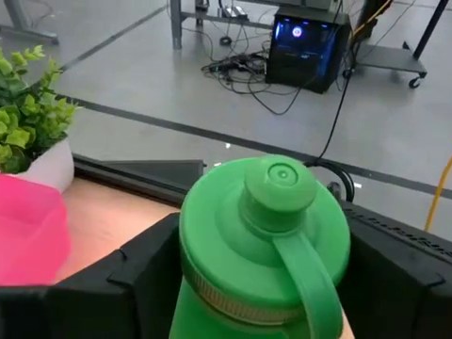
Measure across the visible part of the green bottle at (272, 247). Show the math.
Real span: about 4.5 cm
Endpoints: (181, 247), (349, 247)
Span in pixels = 349 - 181 = 168 px
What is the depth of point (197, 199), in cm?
8.4
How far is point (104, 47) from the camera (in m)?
2.544
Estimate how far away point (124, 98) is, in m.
2.027
